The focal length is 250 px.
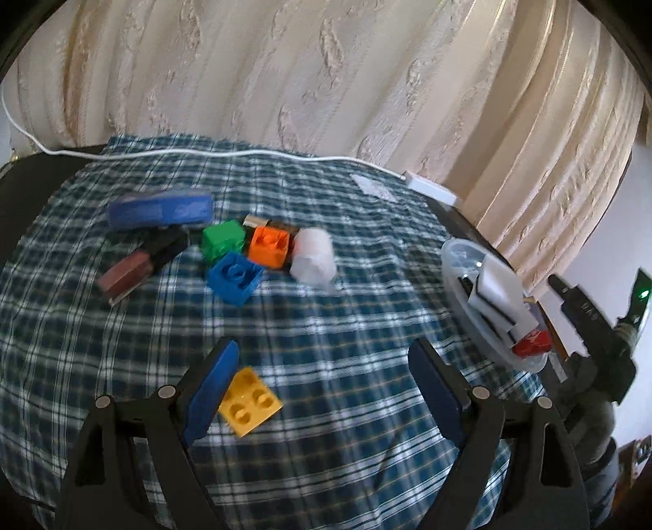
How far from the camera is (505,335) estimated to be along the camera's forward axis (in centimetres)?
22.3

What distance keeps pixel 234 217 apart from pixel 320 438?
223 millimetres

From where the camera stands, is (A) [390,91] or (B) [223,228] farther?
(A) [390,91]

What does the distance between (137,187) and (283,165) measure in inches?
9.39

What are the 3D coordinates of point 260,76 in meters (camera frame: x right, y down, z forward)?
(-0.100, -0.320, 0.306)

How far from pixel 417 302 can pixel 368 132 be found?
36.4 cm

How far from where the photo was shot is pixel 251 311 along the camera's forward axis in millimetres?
185

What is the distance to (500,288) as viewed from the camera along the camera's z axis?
209 millimetres

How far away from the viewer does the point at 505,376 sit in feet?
0.721

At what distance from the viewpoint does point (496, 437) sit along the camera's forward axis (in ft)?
0.147

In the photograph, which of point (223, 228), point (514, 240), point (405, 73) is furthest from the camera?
point (514, 240)

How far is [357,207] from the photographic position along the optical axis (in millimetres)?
365

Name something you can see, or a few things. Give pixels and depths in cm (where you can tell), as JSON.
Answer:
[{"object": "white cable", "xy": [228, 154]}, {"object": "blue brick", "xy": [235, 277], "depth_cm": 17.7}, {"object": "yellow brick", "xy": [250, 400], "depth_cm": 12.1}, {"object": "green brick", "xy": [223, 239], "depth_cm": 18.7}, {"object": "brown block", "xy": [126, 277], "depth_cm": 14.6}, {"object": "orange brick", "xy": [270, 246], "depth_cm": 21.4}]

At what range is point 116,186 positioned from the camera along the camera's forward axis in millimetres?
223

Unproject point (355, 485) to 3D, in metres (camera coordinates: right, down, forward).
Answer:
(0.021, 0.133, 0.114)

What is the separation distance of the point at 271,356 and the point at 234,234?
10.1 cm

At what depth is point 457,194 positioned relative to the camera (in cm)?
58.6

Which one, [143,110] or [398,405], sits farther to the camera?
[143,110]
